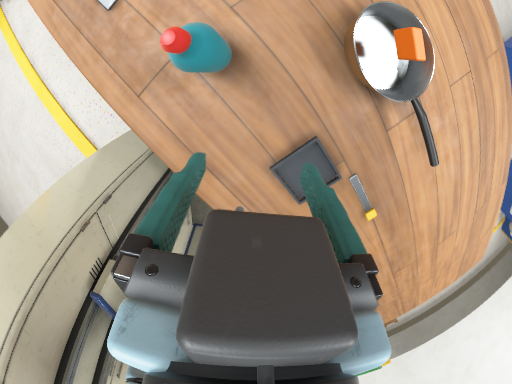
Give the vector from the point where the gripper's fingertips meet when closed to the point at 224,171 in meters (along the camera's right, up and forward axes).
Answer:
(-0.064, 0.021, 0.248)

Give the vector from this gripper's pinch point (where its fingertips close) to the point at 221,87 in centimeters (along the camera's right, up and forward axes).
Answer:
(-6.0, 16.4, 15.6)

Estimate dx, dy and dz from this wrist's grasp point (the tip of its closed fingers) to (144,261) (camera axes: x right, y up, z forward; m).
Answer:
(-0.035, -0.044, -0.111)

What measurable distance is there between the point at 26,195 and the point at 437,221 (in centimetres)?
393.1

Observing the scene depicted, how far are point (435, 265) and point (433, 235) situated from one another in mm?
324

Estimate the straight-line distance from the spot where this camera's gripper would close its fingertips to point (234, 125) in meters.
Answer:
0.224

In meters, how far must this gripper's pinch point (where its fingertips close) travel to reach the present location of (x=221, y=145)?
0.237

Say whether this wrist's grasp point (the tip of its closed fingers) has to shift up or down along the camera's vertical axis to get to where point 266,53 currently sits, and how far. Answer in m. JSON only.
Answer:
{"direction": "up", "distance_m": 0.216}

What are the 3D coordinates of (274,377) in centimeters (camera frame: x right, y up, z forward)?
(0.4, -3.6, 2.7)

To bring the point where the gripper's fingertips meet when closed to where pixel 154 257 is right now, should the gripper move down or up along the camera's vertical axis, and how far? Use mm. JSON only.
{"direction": "down", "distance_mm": 43}

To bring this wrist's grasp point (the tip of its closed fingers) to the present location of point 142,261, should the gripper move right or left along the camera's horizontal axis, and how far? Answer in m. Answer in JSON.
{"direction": "left", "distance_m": 0.036}

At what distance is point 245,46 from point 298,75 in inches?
4.16

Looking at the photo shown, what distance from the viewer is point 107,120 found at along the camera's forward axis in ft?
3.677

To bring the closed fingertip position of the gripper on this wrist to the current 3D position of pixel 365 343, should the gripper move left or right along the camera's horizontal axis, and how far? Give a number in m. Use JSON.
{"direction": "right", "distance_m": 0.032}

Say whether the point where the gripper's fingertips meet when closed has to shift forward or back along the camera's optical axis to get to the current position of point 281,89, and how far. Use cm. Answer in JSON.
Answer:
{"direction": "forward", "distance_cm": 15.9}

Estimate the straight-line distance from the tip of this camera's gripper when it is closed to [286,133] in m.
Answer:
0.231

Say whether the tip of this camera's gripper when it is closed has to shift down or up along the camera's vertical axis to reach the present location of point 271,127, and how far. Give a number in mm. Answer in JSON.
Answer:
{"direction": "up", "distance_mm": 99}

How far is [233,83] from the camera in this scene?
32.0cm

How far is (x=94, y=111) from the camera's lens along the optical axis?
1.071 m

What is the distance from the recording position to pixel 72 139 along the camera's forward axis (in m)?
1.143
